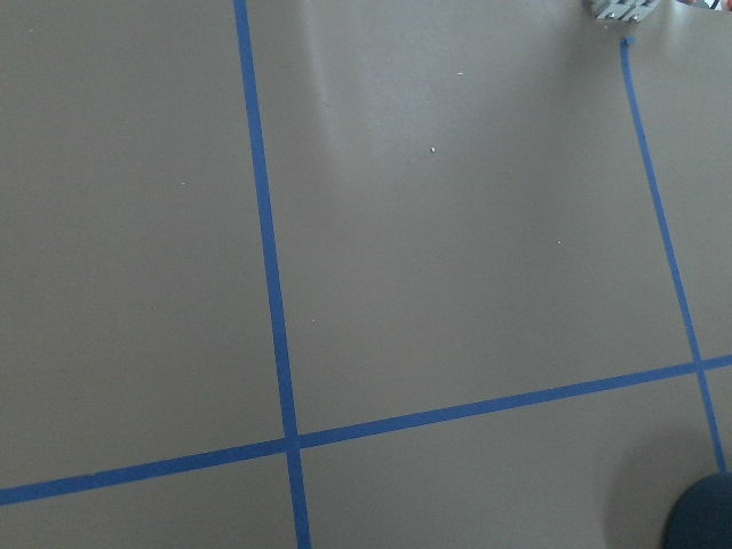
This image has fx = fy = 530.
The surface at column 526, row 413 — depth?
45.3 centimeters
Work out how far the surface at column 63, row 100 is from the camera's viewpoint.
38.9 centimeters
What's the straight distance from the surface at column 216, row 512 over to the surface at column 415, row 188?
29.7 centimeters
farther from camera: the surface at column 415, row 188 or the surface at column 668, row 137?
the surface at column 668, row 137
